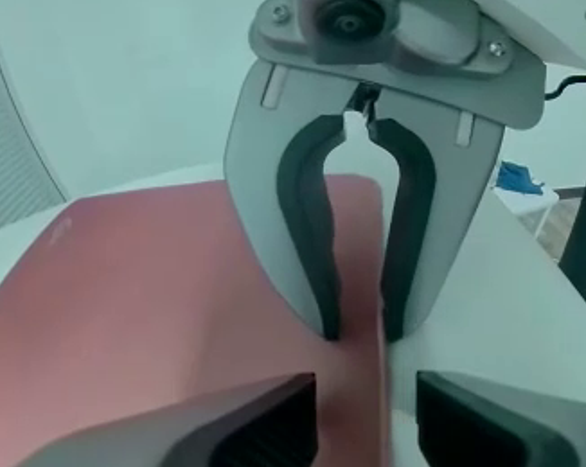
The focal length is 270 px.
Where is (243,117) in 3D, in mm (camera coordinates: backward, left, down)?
(-111, 22, -48)

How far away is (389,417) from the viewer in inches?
3.85

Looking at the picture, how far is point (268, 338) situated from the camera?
0.14 metres

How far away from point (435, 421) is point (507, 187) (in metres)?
0.85

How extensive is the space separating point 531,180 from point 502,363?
0.87 metres

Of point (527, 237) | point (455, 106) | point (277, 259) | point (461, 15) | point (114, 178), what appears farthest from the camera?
point (114, 178)

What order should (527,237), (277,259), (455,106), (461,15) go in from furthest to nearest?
(527,237), (277,259), (455,106), (461,15)

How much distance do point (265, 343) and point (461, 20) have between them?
0.16 metres

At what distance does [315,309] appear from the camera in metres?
0.12

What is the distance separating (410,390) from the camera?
0.341 ft

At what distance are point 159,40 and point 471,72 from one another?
960 mm

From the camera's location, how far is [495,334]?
0.357 ft

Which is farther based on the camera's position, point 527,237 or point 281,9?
point 527,237

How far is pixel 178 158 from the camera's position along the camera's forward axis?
37.27 inches

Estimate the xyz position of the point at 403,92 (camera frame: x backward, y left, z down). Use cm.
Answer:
(-9.3, -4.1, -5.6)

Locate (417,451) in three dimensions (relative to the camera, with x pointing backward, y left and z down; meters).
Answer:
(-0.085, -0.046, 0.091)

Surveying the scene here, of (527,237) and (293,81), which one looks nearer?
(293,81)

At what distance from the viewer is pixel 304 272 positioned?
118 millimetres

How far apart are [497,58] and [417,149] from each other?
0.05m

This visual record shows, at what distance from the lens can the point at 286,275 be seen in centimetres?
12.1

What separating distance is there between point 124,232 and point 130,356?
0.10 meters

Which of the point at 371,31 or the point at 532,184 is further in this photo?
the point at 532,184

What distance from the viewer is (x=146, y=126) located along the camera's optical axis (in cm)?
87.8
